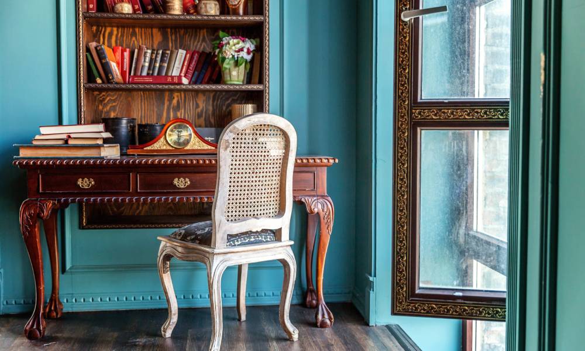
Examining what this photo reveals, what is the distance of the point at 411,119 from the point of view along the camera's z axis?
2611 mm

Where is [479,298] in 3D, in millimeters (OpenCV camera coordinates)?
(870, 570, 2551)

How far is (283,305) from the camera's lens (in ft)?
8.10

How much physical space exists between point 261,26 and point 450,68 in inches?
44.6

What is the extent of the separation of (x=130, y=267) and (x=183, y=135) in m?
0.82

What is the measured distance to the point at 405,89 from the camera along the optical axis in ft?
8.57

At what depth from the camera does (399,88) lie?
103 inches

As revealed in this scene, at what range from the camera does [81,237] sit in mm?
3014

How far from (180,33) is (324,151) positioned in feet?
3.50

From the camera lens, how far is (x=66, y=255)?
2.98 meters

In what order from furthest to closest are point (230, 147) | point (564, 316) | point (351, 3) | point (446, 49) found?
1. point (351, 3)
2. point (446, 49)
3. point (230, 147)
4. point (564, 316)

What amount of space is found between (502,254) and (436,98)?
78 centimetres

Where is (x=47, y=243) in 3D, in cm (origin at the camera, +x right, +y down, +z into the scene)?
(-125, 35, 280)

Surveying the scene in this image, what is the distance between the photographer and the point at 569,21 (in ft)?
3.34

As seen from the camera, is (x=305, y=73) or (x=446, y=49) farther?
(x=305, y=73)

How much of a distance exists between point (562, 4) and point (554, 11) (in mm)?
17

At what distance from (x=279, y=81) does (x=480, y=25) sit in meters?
1.11

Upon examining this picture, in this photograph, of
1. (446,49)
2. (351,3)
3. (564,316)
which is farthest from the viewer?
(351,3)

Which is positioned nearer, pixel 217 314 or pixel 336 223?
pixel 217 314

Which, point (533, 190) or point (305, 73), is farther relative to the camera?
point (305, 73)

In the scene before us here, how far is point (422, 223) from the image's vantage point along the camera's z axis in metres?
2.65

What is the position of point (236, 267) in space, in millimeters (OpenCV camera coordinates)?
(-319, 521, 3102)

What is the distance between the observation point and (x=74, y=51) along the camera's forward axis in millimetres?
2957
